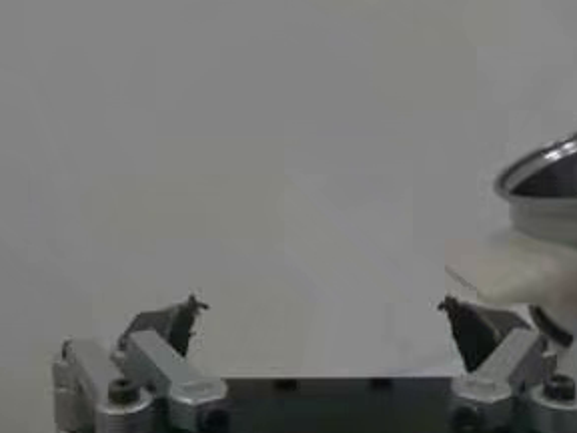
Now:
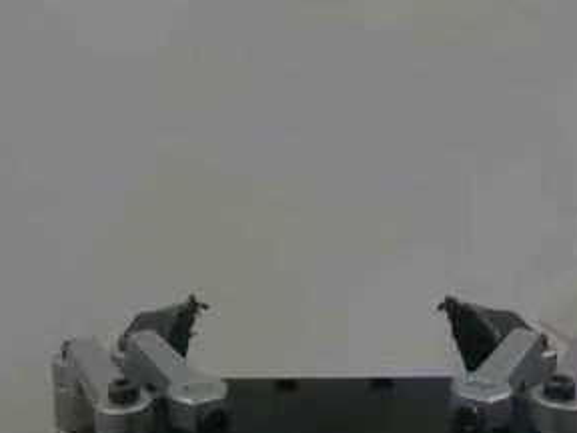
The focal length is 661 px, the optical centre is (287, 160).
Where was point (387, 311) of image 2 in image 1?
[323, 265]
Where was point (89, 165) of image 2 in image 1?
[33, 116]
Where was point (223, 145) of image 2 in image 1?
[168, 100]
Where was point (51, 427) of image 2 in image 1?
out of view
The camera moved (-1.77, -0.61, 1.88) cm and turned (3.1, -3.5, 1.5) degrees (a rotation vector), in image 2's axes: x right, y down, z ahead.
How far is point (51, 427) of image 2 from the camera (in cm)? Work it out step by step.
Match in image 1: out of view, so can't triangulate
Estimated depth ≈ 67.0 cm
